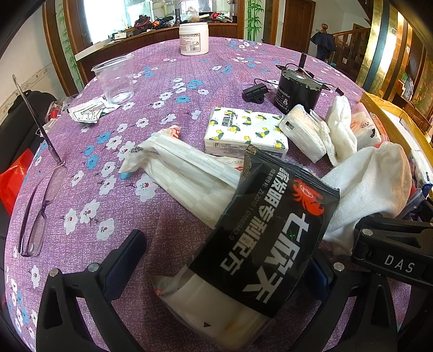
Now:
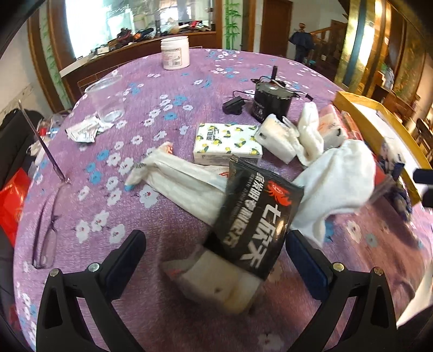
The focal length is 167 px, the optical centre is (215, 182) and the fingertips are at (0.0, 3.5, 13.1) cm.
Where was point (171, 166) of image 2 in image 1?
[174, 152]
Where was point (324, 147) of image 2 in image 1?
[357, 148]
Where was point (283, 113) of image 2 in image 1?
[311, 106]
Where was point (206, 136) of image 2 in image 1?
[222, 122]
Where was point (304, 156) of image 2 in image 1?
[334, 156]
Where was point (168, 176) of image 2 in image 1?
[169, 165]
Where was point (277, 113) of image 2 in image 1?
[305, 105]
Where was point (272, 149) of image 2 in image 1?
[299, 143]
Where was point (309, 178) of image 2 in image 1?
[343, 179]
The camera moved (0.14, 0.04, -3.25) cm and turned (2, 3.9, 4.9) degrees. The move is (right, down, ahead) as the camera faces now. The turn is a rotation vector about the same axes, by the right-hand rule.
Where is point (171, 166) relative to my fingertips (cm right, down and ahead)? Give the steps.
Match in image 1: (174, 152)
Lens distortion: small
Without the rotation = (174, 152) rotated by (-2, -3.9, -4.9) degrees = (160, 162)
Parallax in x = 160 − 171 = -11 px
Pixels from centre = 160 − 215 = -55 px
Depth = (focal length × move right − pixels from centre × move ahead) / parallax = (167 × 0.14 − (-55) × (-3.25)) / (-11) = (23.38 − 178.75) / (-11) = -155.37 / (-11) = 14.1 cm
Right of the camera ≈ -3.9 cm
Down from the camera ≈ -1.4 cm
From the fingertips = (right, down, depth) − fingertips = (-3.9, -1.4, 14.1) − (0.0, 3.5, 13.1) = (-3.9, -4.9, 1.0) cm
Between the fingers? no
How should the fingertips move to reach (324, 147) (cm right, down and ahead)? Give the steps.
Match in image 1: (357, 148)
Lens distortion: too large to triangulate
Depth by eye ≈ 16.3 cm
Right of the camera ≈ 12.8 cm
Down from the camera ≈ -4.1 cm
From the fingertips = (right, down, depth) − fingertips = (12.8, -4.1, 16.3) − (0.0, 3.5, 13.1) = (12.8, -7.6, 3.2) cm
Between the fingers? no
